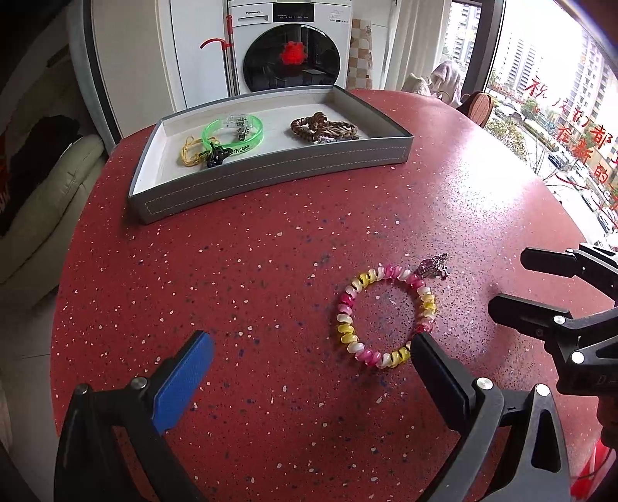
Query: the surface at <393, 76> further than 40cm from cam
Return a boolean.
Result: True
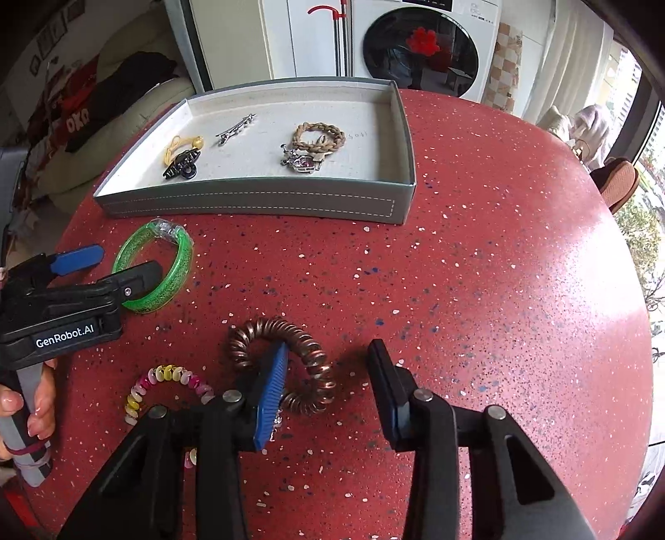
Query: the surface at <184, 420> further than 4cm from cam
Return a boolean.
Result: True
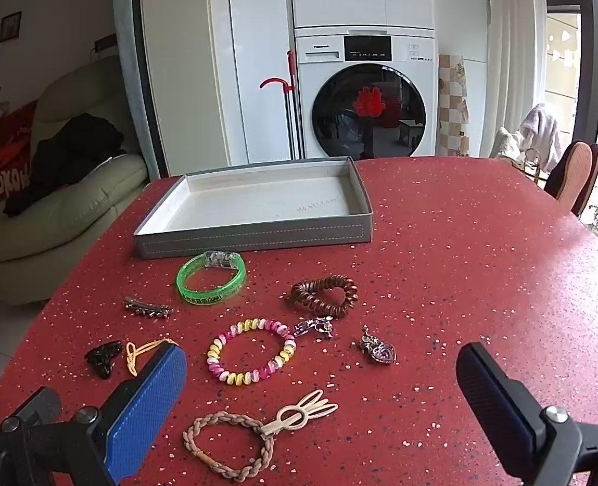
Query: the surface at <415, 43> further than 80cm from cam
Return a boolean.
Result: True
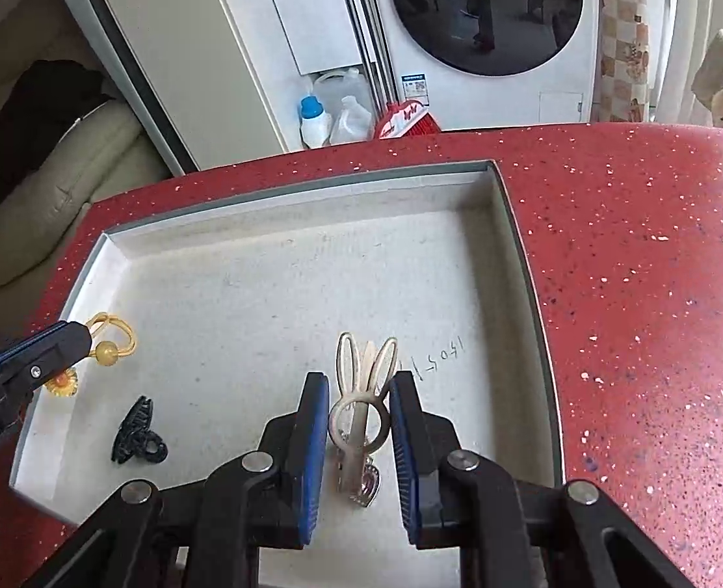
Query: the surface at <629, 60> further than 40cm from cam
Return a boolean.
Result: True
